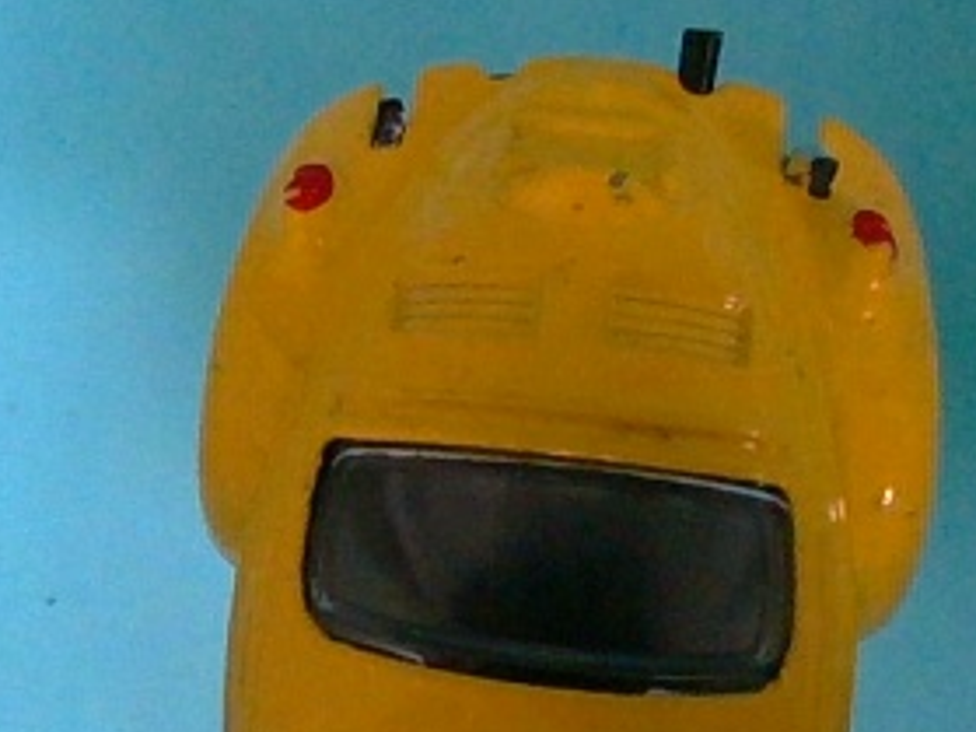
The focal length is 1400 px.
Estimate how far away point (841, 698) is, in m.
0.08
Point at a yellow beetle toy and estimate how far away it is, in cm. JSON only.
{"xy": [554, 649], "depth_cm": 7.4}
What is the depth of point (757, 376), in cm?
7.6
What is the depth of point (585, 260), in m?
0.08
